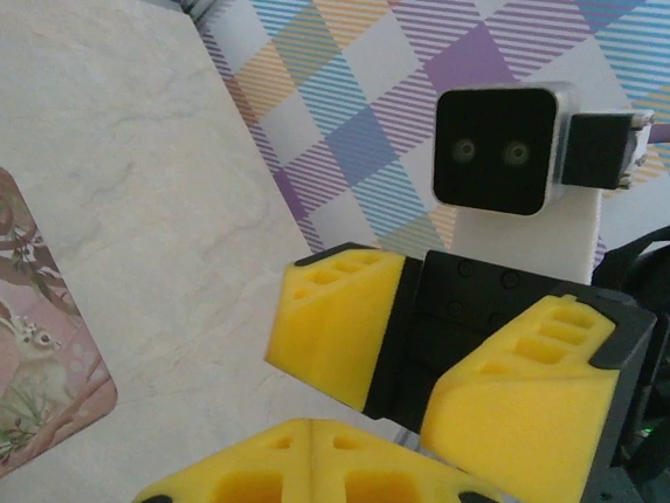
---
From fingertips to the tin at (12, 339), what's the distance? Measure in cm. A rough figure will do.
24 centimetres
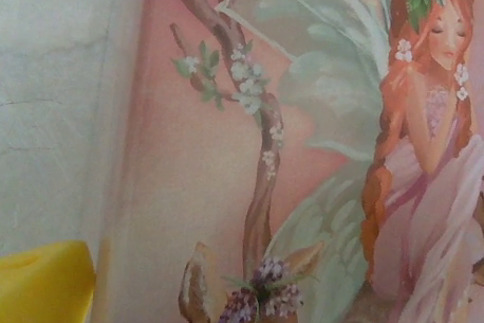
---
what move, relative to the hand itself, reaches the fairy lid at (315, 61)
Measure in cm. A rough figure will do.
0 centimetres to the right, 4 centimetres up, 2 centimetres forward
